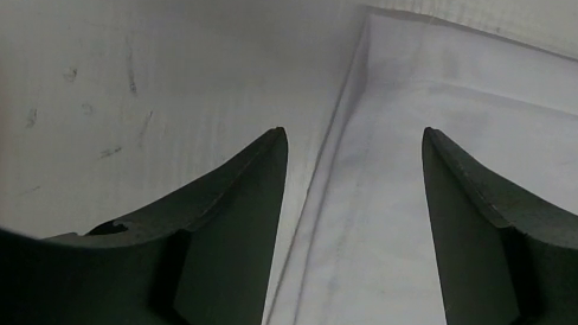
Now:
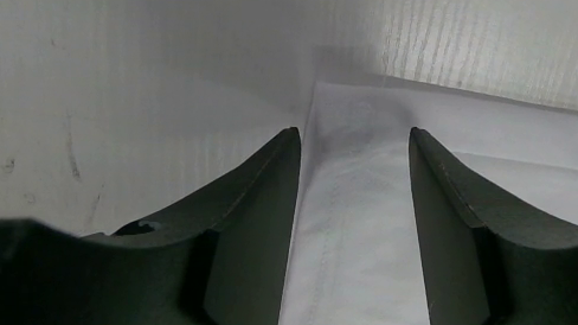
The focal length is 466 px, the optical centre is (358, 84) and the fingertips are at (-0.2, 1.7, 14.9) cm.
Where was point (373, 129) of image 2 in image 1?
[416, 66]
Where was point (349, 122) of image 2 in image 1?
[395, 54]
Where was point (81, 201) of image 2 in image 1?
[135, 116]
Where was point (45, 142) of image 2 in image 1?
[107, 55]
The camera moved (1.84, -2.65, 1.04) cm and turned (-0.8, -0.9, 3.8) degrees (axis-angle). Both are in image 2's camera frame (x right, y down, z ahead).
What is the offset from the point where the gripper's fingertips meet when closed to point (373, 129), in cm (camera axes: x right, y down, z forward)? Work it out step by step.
In image 1: (416, 66)
Lens distortion: small
With the camera's turn undone = (416, 66) rotated by (0.8, 0.9, -3.8) degrees = (422, 55)
Shift in y = 55 - 129 = -74 px
Pixels from centre = 55 - 84 = -29 px
Depth = (focal length * move down - pixels from centre * move ahead) / shift = (466 * (-2.65) - (-29) * 1.04) / (-74) = (-1234.9 - (-30.16)) / (-74) = -1204.74 / (-74) = 16.3 cm
Right of the camera = (x - centre x) * depth / focal length = (373 - 358) * 16.3 / 466 = 0.5 cm
Down from the camera = (y - centre y) * depth / focal length = (129 - 84) * 16.3 / 466 = 1.6 cm
Offset = (right, down, depth) - fingertips = (0.5, 1.6, 16.3) - (-0.2, 1.7, 14.9) = (0.7, -0.1, 1.4) cm
Is that point where the fingertips would close? maybe
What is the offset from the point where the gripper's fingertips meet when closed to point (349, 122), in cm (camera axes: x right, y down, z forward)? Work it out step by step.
In image 1: (395, 54)
Lens distortion: small
With the camera's turn undone = (395, 54) rotated by (0.8, 0.9, -3.8) degrees = (400, 45)
Shift in y = 45 - 122 = -77 px
Pixels from centre = 45 - 84 = -39 px
Depth = (focal length * move down - pixels from centre * move ahead) / shift = (466 * (-2.65) - (-39) * 1.04) / (-77) = (-1234.9 - (-40.56)) / (-77) = -1194.34 / (-77) = 15.5 cm
Right of the camera = (x - centre x) * depth / focal length = (349 - 358) * 15.5 / 466 = -0.3 cm
Down from the camera = (y - centre y) * depth / focal length = (122 - 84) * 15.5 / 466 = 1.3 cm
Offset = (right, down, depth) - fingertips = (-0.3, 1.3, 15.5) - (-0.2, 1.7, 14.9) = (-0.1, -0.4, 0.6) cm
Is that point where the fingertips would close? maybe
